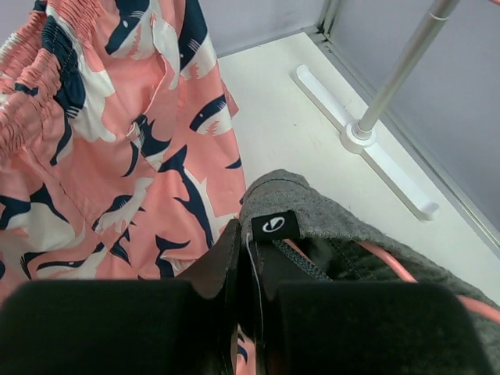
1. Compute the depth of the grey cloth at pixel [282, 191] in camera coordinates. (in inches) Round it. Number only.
6
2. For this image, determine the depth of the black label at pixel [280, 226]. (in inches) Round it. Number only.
4
